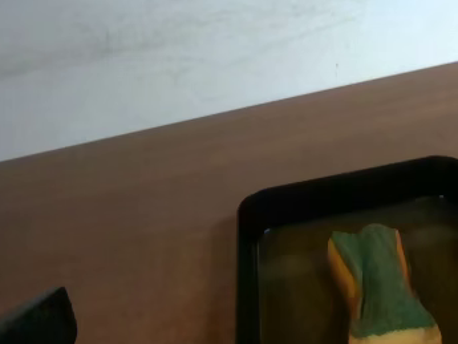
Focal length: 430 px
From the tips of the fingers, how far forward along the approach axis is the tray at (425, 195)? 250 millimetres
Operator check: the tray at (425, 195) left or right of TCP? Right
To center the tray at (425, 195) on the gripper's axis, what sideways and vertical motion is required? Right 118 millimetres, then down 124 millimetres
